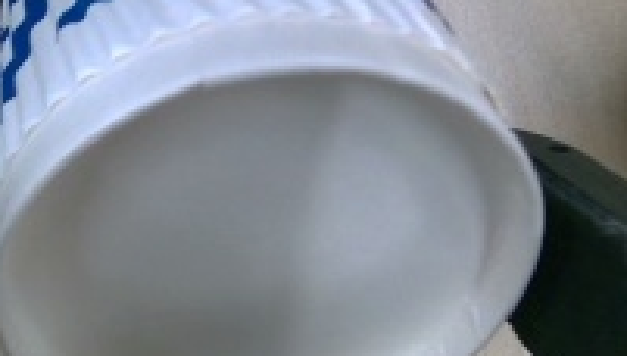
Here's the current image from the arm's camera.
Input: Estimate depth: pixel 522,82.
Output: 7.2 in
Input: how far away is pixel 432,132 from the camera in this shot
Output: 2.5 in
Input: So how far away from us is pixel 45,20 in this picture?
Output: 2.4 in
Input: Which is nearer in depth, pixel 591,148 or pixel 432,273?
Output: Pixel 432,273
Input: closest to cam between pixel 232,338 and pixel 60,270?
Output: Pixel 60,270
Input: Find the real distance, not the image one, between pixel 522,82 and pixel 45,20.
Output: 5.6 in
